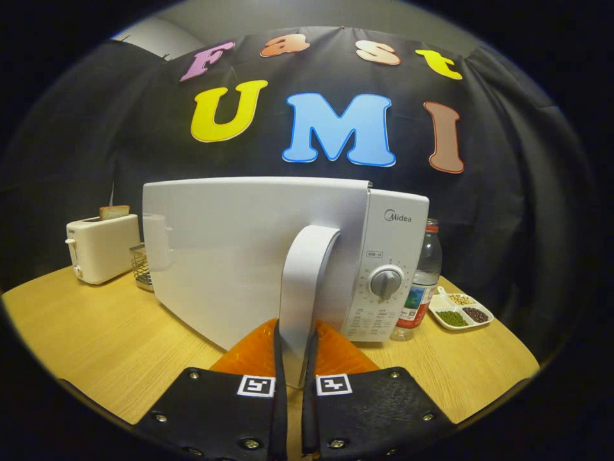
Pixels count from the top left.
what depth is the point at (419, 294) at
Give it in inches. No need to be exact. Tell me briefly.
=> Close to 10 inches.
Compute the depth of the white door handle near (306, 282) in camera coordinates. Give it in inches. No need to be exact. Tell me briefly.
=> That's 4 inches.
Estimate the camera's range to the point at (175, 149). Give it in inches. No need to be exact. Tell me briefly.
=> Looks like 24 inches.
